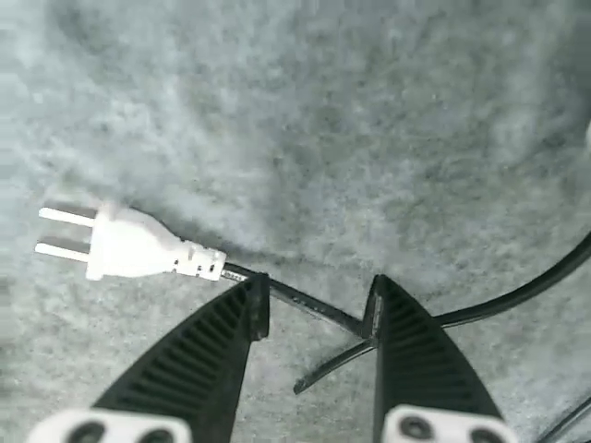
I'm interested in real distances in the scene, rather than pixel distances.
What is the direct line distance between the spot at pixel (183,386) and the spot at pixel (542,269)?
Around 11.3 cm.
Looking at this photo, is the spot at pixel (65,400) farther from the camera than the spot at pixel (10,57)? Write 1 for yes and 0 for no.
1
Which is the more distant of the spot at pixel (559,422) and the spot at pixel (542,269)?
The spot at pixel (559,422) is the more distant one.
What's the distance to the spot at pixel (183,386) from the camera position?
About 8.6 cm.
